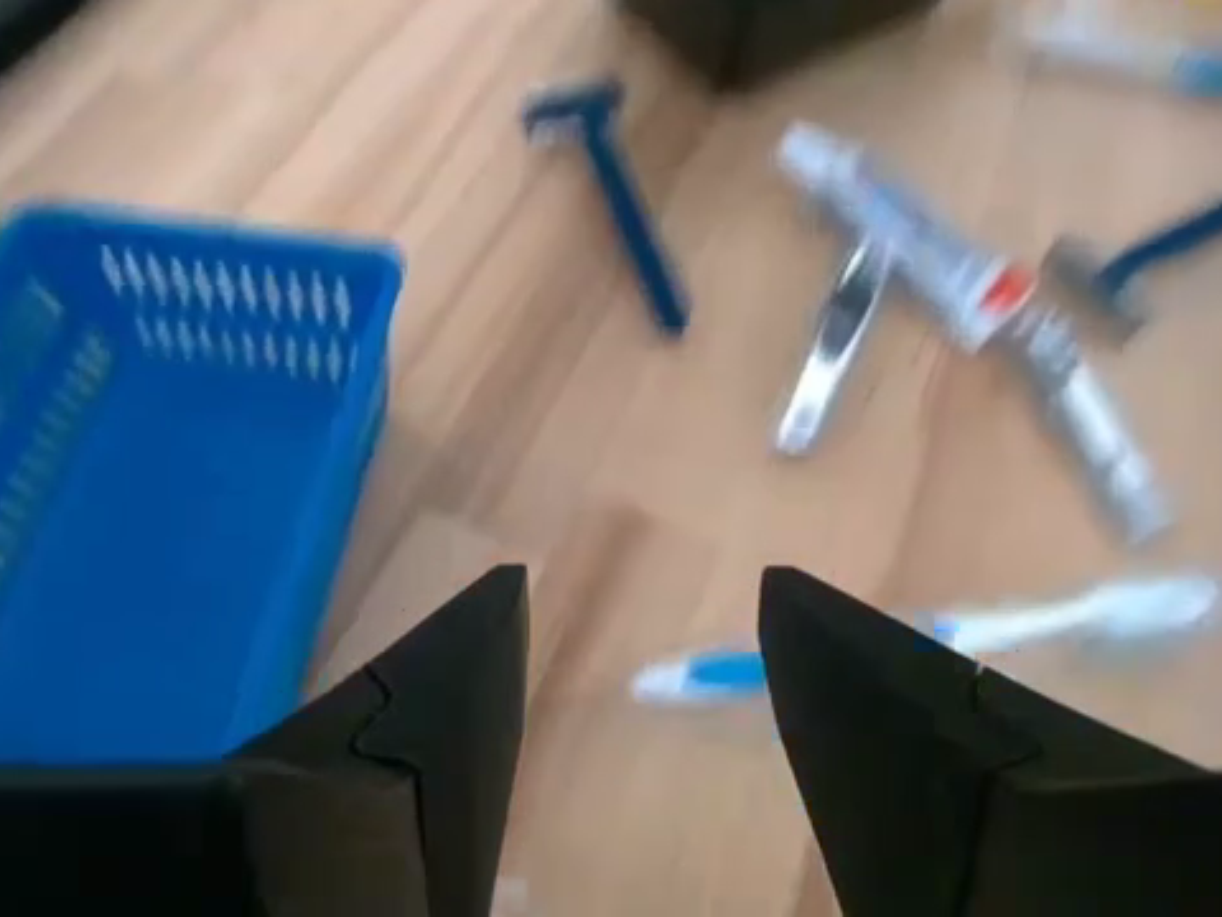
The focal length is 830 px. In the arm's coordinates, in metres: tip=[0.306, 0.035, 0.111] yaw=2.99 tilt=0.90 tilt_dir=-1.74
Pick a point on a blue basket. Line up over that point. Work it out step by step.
Blue basket: pixel (44, 597)
Going straight down, the gripper lands at: (607, 784)
Error right in the image ~ -0.158 m
Error up in the image ~ 0.048 m
Image right, in the arm's axes = (cos(yaw), sin(yaw)) = (cos(2.99), sin(2.99)) = (-0.989, 0.151)
Image up, in the arm's axes = (-sin(yaw), cos(yaw)) = (-0.151, -0.989)
Move = error right * image right + error up * image up = -0.158 * (-0.989, 0.151) + 0.048 * (-0.151, -0.989) = (0.149, -0.071) m
New position = tip + move = (0.306, 0.035) + (0.149, -0.071) = (0.455, -0.036) m
Length of the move = sqrt(0.149**2 + (-0.071)**2) = 0.165 m
Already lined up (within 0.02 m)? 0.165 >= 0.02, so no
